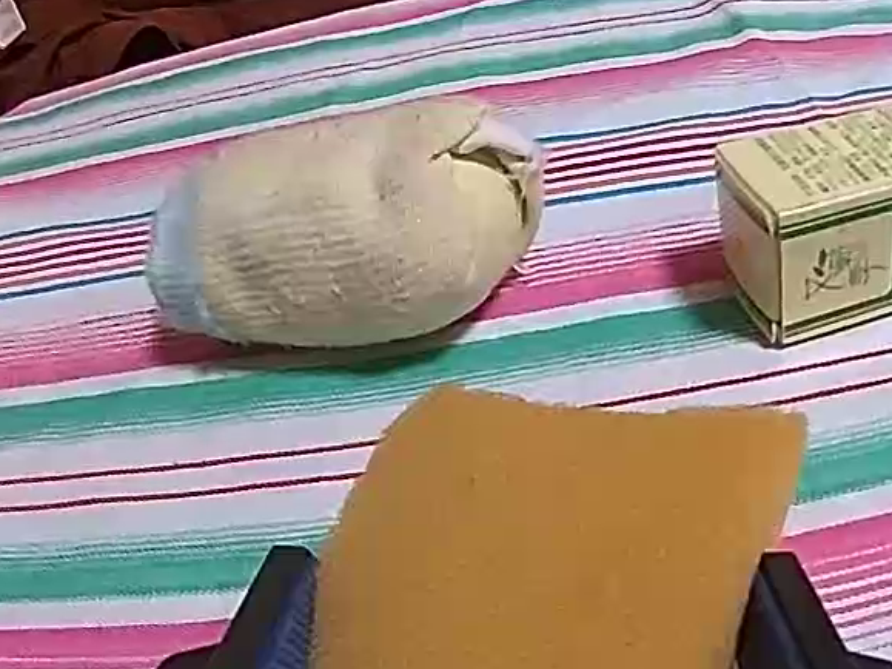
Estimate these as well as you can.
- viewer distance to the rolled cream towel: 17 cm
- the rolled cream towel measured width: 5 cm
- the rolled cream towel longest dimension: 8 cm
